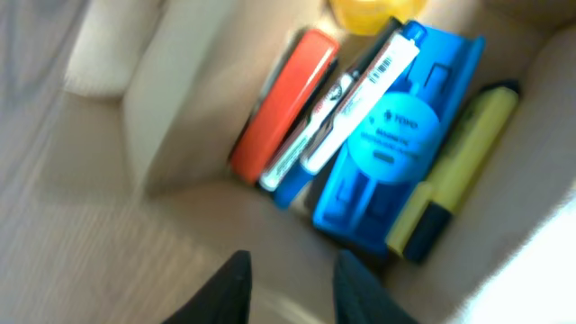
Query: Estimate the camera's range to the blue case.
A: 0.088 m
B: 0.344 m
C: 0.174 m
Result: C
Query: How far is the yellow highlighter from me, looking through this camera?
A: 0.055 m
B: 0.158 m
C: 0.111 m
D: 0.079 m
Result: B
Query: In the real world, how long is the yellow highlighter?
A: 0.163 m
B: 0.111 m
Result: B
